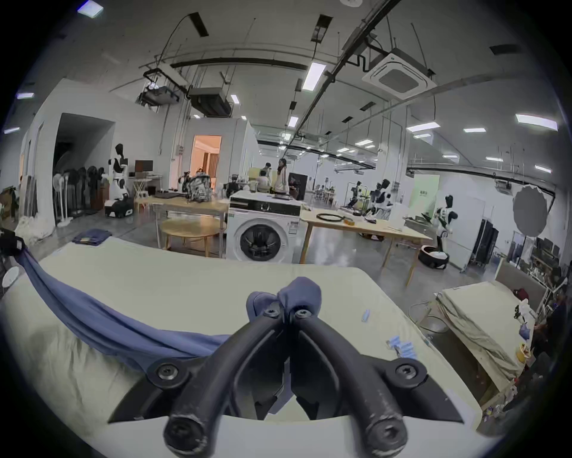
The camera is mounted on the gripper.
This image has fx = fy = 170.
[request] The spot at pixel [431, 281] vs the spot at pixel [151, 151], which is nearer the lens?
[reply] The spot at pixel [431, 281]
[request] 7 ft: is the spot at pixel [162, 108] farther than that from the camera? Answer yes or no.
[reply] Yes
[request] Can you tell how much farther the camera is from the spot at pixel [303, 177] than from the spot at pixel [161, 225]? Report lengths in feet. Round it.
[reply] 20 ft
